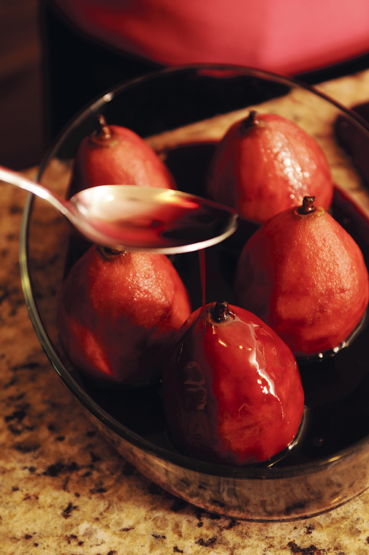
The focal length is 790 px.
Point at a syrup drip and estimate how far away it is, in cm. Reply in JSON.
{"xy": [203, 281], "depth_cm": 39.2}
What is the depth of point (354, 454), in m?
0.354
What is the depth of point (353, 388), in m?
0.423
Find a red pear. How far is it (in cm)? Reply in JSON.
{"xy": [232, 387], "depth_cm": 36.0}
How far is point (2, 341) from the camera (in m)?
0.504
